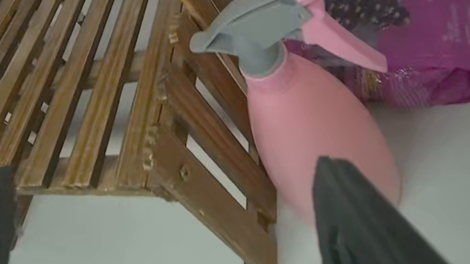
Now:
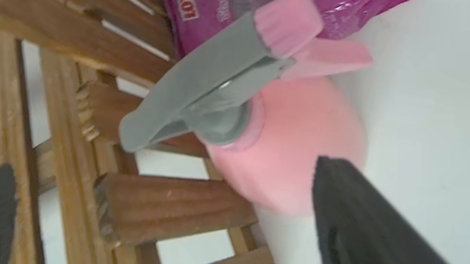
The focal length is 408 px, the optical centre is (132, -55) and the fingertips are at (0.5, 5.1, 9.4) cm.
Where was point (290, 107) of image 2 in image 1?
[316, 88]
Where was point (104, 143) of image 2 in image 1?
[179, 53]
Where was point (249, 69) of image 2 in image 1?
[275, 1]
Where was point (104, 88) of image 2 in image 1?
[191, 26]
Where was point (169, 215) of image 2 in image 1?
[203, 125]
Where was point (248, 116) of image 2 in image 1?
[277, 62]
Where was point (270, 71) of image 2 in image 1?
[292, 15]
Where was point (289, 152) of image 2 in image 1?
[303, 129]
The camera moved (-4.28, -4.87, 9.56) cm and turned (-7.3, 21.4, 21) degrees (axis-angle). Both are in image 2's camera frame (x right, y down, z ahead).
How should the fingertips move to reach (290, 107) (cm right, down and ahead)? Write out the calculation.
In image 1: (316, 88)
Lens distortion: small
Corrected for the turn = (316, 88) rotated by (7.3, -21.4, -21) degrees = (177, -18)
Disparity in y = -18 - 107 = -125 px
Pixels from centre = -18 - (-55) = 37 px
Depth = (focal length · move down - pixels from centre · move ahead) / disparity = (408 · (-4.87) - 37 · 9.56) / (-125) = (-1986.96 - 353.72) / (-125) = -2340.68 / (-125) = 18.7 cm
Right of the camera ≈ 7.2 cm
Down from the camera ≈ 6.9 cm
Offset = (right, down, depth) - fingertips = (7.2, 6.9, 18.7) - (0.5, 5.1, 9.4) = (6.7, 1.8, 9.3) cm
Is that point where the fingertips would close? no
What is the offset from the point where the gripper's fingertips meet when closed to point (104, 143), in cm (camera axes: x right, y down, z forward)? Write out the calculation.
In image 1: (179, 53)
Lens distortion: small
Corrected for the turn = (179, 53) rotated by (7.3, -21.4, -21) degrees = (54, 5)
Disparity in y = 5 - 143 = -138 px
Pixels from centre = 5 - (-55) = 60 px
Depth = (focal length · move down - pixels from centre · move ahead) / disparity = (408 · (-4.87) - 60 · 9.56) / (-138) = (-1986.96 - 573.6) / (-138) = -2560.56 / (-138) = 18.6 cm
Right of the camera ≈ -1.3 cm
Down from the camera ≈ 8.5 cm
Offset = (right, down, depth) - fingertips = (-1.3, 8.5, 18.6) - (0.5, 5.1, 9.4) = (-1.8, 3.4, 9.2) cm
Is that point where the fingertips would close? no
